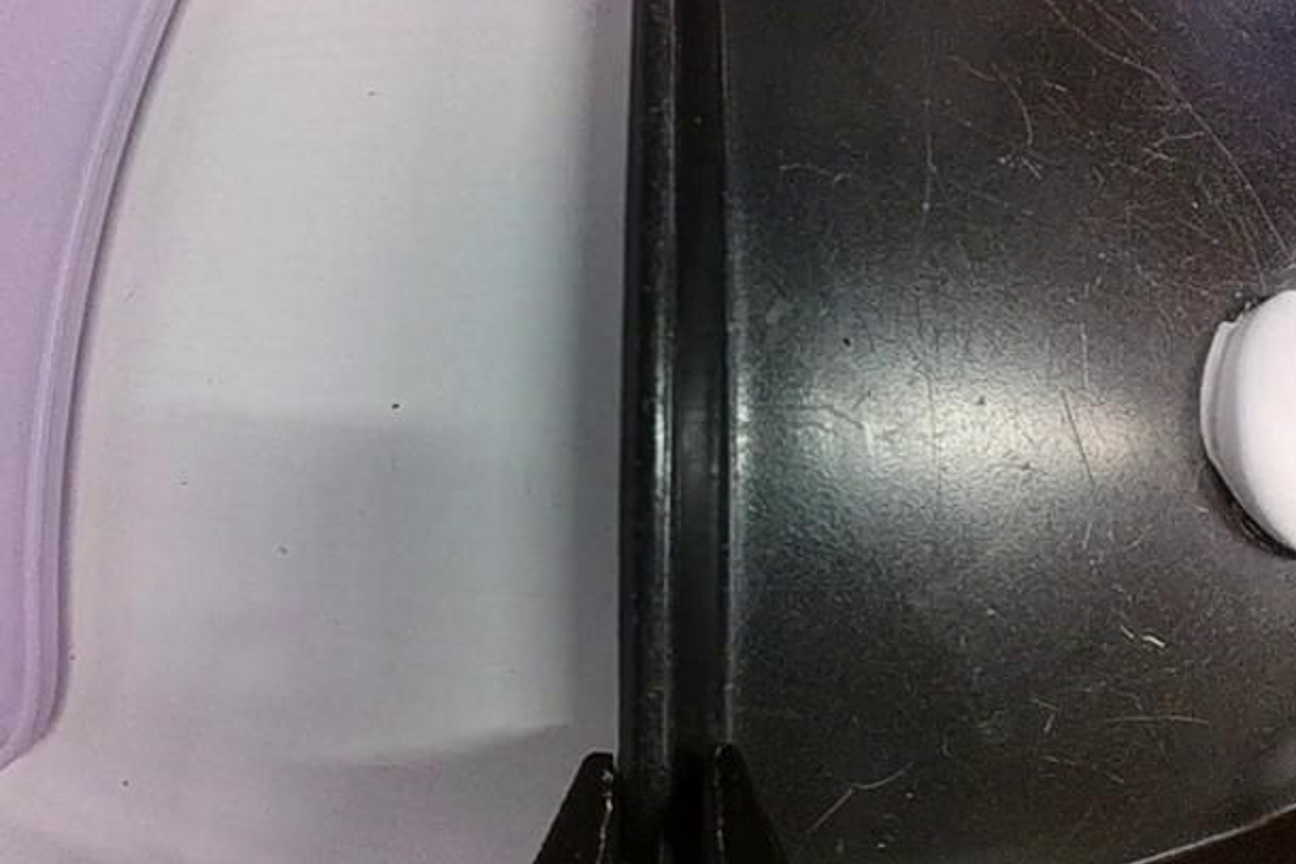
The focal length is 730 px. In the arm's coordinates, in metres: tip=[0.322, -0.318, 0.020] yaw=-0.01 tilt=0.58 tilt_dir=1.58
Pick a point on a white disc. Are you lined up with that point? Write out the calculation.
White disc: pixel (1292, 424)
Spot straight below the gripper: (658, 783)
Offset right in the picture ~ 0.123 m
Offset up in the picture ~ 0.051 m
Picture right, in the arm's axes = (cos(yaw), sin(yaw)) = (cos(-0.01), sin(-0.01)) = (1.000, -0.010)
Picture up, in the arm's axes = (-sin(yaw), cos(yaw)) = (0.010, 1.000)
Move = offset right * picture right + offset up * picture up = 0.123 * (1.000, -0.010) + 0.051 * (0.010, 1.000) = (0.124, 0.050) m
New position = tip + move = (0.322, -0.318) + (0.124, 0.050) = (0.446, -0.268) m
Distance to move = sqrt(0.124**2 + 0.050**2) = 0.134 m
Lined up (within 0.02 m)? 0.134 >= 0.02, so no
